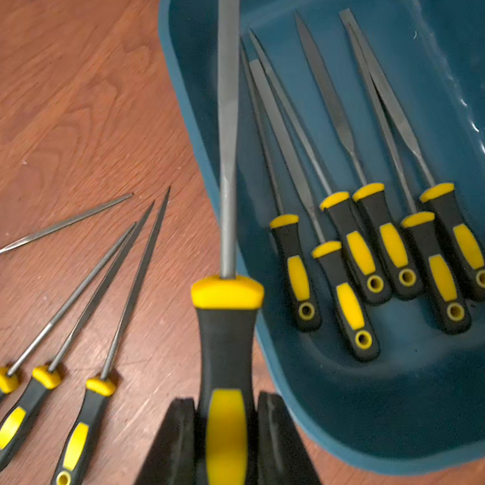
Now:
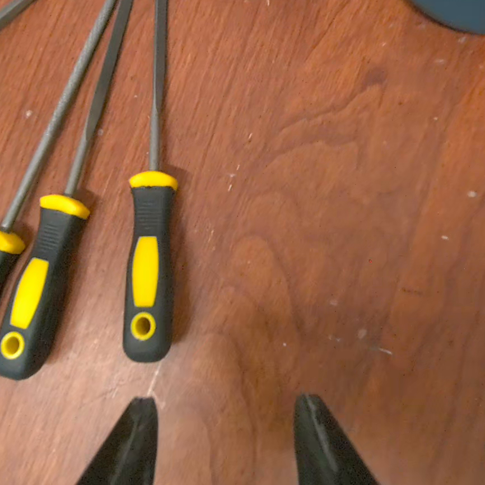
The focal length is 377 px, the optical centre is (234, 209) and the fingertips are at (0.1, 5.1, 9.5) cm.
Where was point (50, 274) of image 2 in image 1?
[25, 420]
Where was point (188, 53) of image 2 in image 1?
[150, 302]
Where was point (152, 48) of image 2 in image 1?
[129, 289]
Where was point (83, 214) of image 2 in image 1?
[55, 386]
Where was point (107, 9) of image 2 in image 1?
[111, 251]
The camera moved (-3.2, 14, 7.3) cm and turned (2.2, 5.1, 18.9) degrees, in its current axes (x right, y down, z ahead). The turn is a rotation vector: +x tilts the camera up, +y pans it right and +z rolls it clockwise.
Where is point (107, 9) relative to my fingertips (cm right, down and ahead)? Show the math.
Same point in image 1: (111, 251)
Lens distortion: small
Corrected for the turn = (111, 251) rotated by (-2.2, -5.1, -18.9) degrees = (96, 312)
Disparity in y = 312 − 9 = 303 px
Pixels from centre = 312 − 209 = 103 px
Depth = (focal length × move down − pixels from centre × move ahead) / disparity = (377 × 14 − 103 × 7.3) / 303 = (5278 − 751.9) / 303 = 4526.1 / 303 = 14.9 cm
Right of the camera ≈ -5.1 cm
Down from the camera ≈ -7.4 cm
Offset = (right, down, depth) − fingertips = (-5.1, -7.4, 14.9) − (0.1, 5.1, 9.5) = (-5.2, -12.5, 5.4) cm
Between the fingers? no
